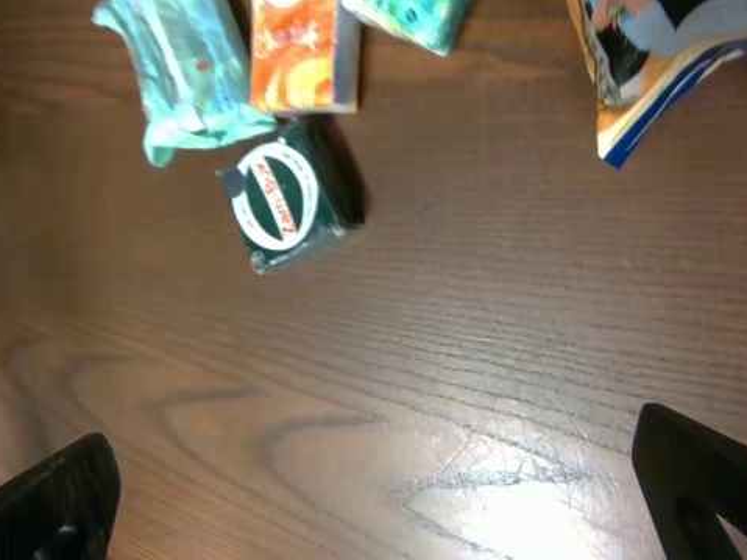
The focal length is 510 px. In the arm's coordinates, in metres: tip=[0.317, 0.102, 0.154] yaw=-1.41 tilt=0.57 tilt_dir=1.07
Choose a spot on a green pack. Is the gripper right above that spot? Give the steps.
Green pack: at (283, 195)
Going straight down, the gripper lands at: (518, 323)
Gap right in the picture ≈ -0.117 m
Gap up in the picture ≈ 0.061 m
Picture right, in the arm's axes = (cos(yaw), sin(yaw)) = (cos(-1.41), sin(-1.41)) = (0.160, -0.987)
Picture up, in the arm's axes = (-sin(yaw), cos(yaw)) = (0.987, 0.160)
Move = gap right × picture right + gap up × picture up = -0.117 × (0.160, -0.987) + 0.061 × (0.987, 0.160) = (0.041, 0.125) m
Target = tip + move = (0.317, 0.102) + (0.041, 0.125) = (0.358, 0.227) m
Length of the move = √(0.041² + 0.125²) = 0.132 m
Lined up (within 0.02 m)? 0.132 ≥ 0.02, so no
